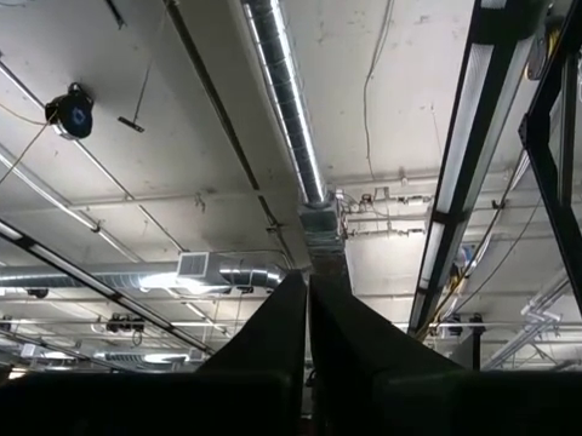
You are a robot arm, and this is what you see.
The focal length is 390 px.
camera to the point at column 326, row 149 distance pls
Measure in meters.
About 2.660 m.
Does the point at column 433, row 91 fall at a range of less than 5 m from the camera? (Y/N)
Y.
